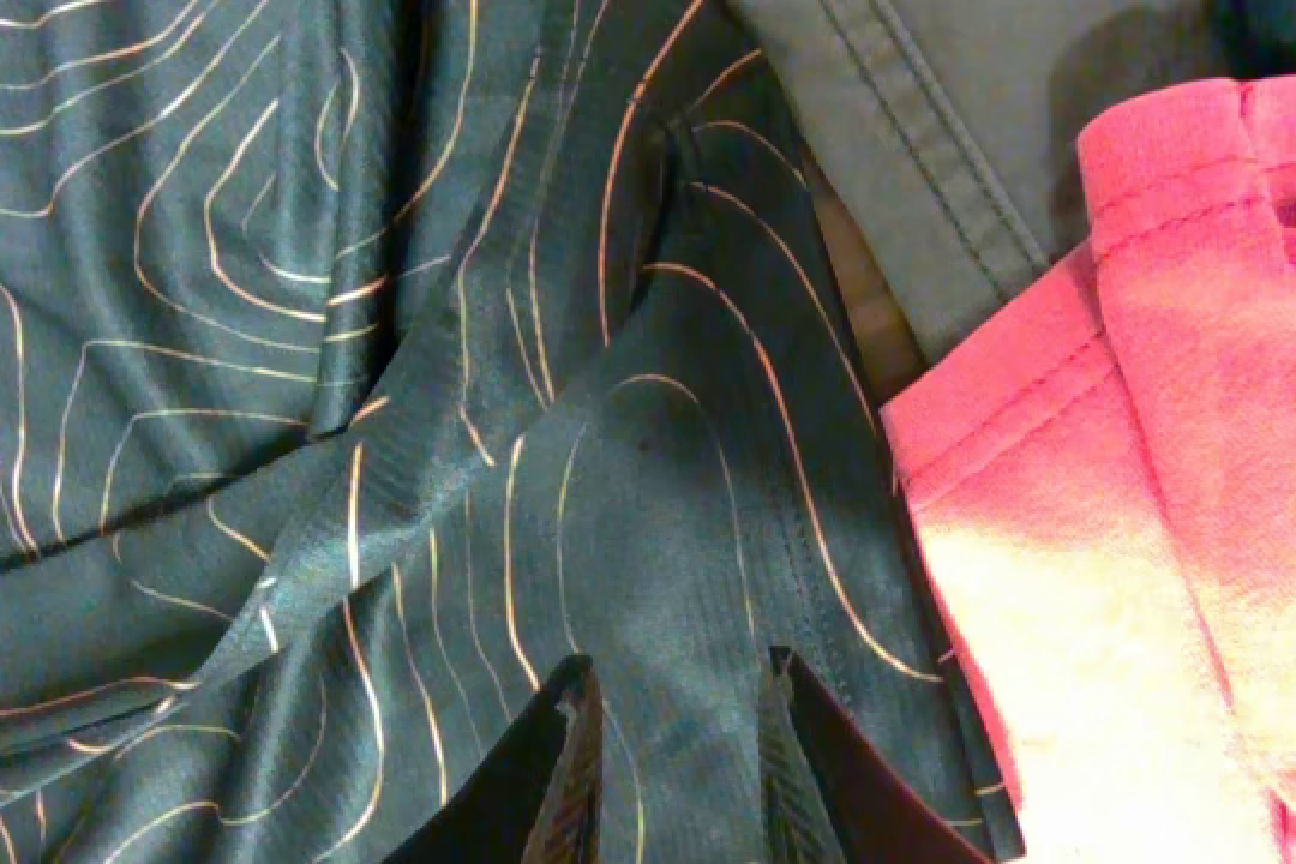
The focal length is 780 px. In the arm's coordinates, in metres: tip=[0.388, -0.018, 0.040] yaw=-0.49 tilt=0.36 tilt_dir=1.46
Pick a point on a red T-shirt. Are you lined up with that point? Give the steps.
Red T-shirt: pixel (1213, 481)
Spot straight below the gripper: (710, 599)
Gap right in the image: about 0.075 m
Gap up in the image: about 0.024 m
Image right, in the arm's axes = (cos(yaw), sin(yaw)) = (cos(-0.49), sin(-0.49)) = (0.882, -0.471)
Image up, in the arm's axes = (-sin(yaw), cos(yaw)) = (0.471, 0.882)
Move = gap right * image right + gap up * image up = 0.075 * (0.882, -0.471) + 0.024 * (0.471, 0.882) = (0.077, -0.014) m
New position = tip + move = (0.388, -0.018) + (0.077, -0.014) = (0.465, -0.032) m
Distance to move = sqrt(0.077^2 + (-0.014)^2) = 0.078 m
Lined up (within 0.02 m)? 0.078 >= 0.02, so no
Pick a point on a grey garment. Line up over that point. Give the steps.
Grey garment: pixel (922, 121)
Spot straight below the gripper: (710, 599)
Gap right in the image: about 0.034 m
Gap up in the image: about 0.081 m
Image right, in the arm's axes = (cos(yaw), sin(yaw)) = (cos(-0.49), sin(-0.49)) = (0.882, -0.471)
Image up, in the arm's axes = (-sin(yaw), cos(yaw)) = (0.471, 0.882)
Move = gap right * image right + gap up * image up = 0.034 * (0.882, -0.471) + 0.081 * (0.471, 0.882) = (0.068, 0.055) m
New position = tip + move = (0.388, -0.018) + (0.068, 0.055) = (0.456, 0.037) m
Distance to move = sqrt(0.068^2 + 0.055^2) = 0.087 m
Lined up already (within 0.02 m)? 0.087 >= 0.02, so no
